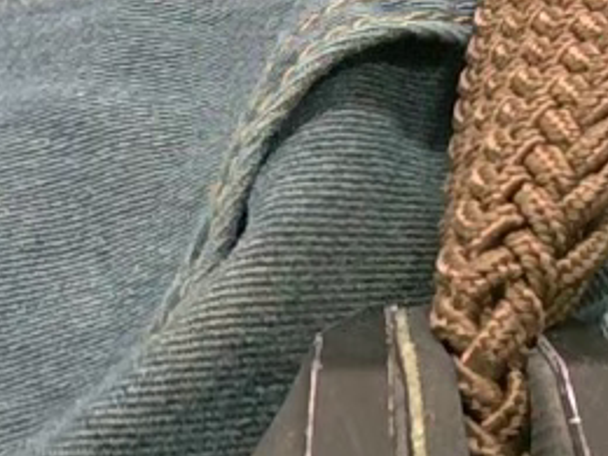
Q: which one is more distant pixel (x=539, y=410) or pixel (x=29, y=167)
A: Pixel (x=29, y=167)
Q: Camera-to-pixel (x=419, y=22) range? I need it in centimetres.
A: Approx. 11cm
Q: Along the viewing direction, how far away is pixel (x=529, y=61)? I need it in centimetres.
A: Approx. 11cm
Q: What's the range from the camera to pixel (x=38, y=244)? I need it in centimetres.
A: Approx. 13cm
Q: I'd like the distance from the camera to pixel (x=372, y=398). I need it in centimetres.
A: Approx. 8cm
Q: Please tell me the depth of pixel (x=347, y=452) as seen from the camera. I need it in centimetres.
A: Approx. 7cm
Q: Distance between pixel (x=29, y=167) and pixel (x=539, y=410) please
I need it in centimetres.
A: Approx. 9cm
